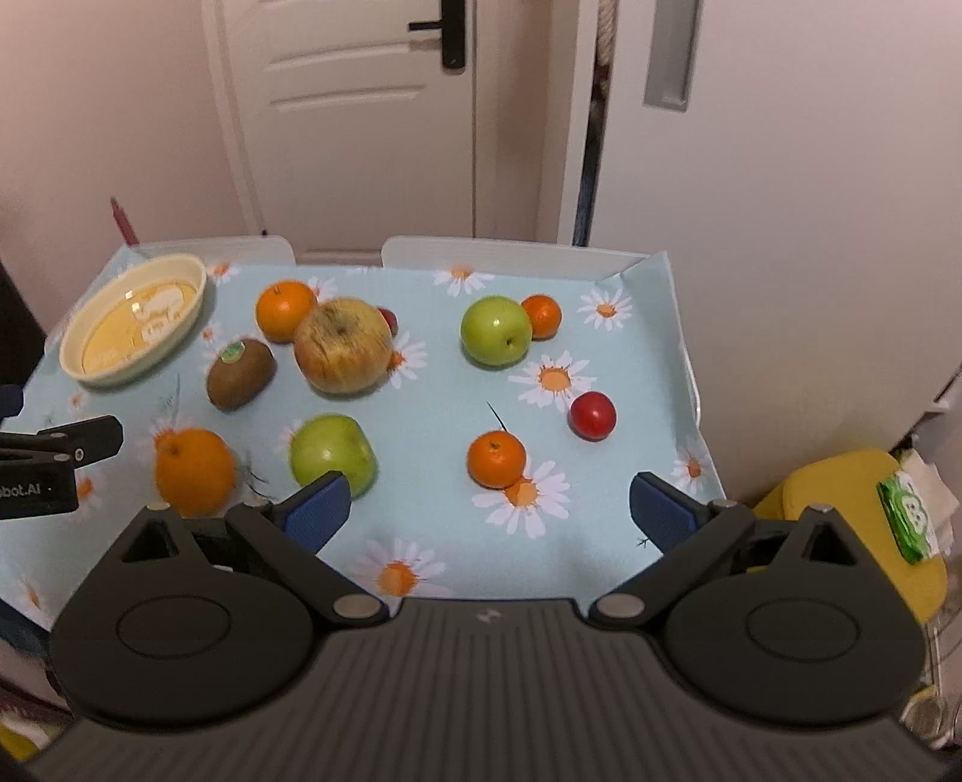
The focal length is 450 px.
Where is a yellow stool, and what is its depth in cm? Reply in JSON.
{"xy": [843, 482], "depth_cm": 61.1}
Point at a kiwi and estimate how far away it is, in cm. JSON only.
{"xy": [245, 365], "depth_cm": 31.6}
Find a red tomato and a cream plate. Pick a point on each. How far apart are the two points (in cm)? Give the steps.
Red tomato: pixel (593, 416), depth ~ 30.2 cm
Cream plate: pixel (142, 313), depth ~ 40.5 cm
Offset across the image ~ 48.0 cm
Depth offset = 40.5 - 30.2 = 10.3 cm
Distance = sqrt(offset across the image**2 + depth offset**2) = sqrt(48.0**2 + 10.3**2) = 49.1 cm
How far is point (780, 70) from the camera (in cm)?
30.3
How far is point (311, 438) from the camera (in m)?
0.25
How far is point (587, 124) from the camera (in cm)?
39.3
